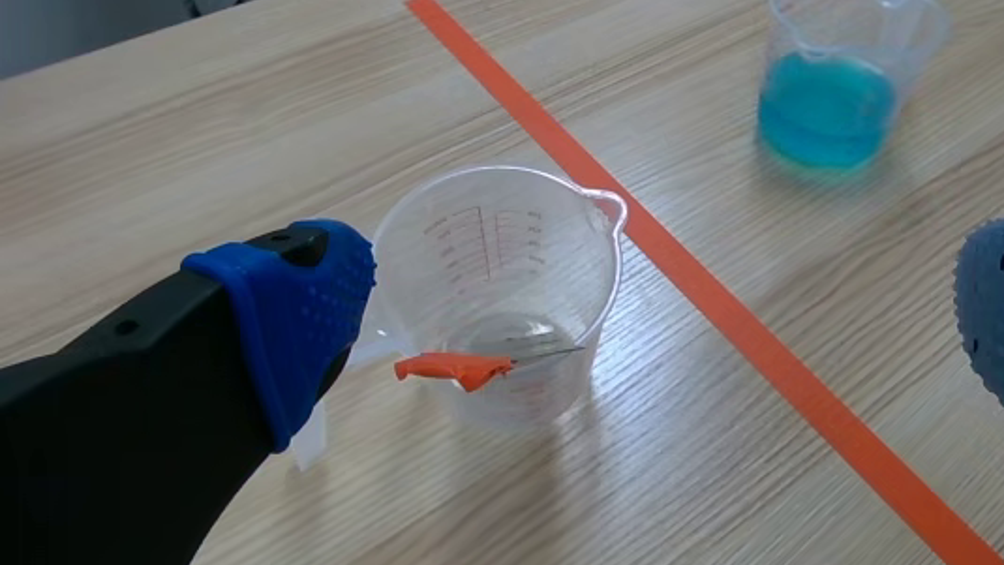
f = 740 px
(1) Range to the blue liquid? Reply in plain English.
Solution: In camera coordinates, the blue liquid has a depth of 0.392 m.
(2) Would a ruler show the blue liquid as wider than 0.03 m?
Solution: Yes.
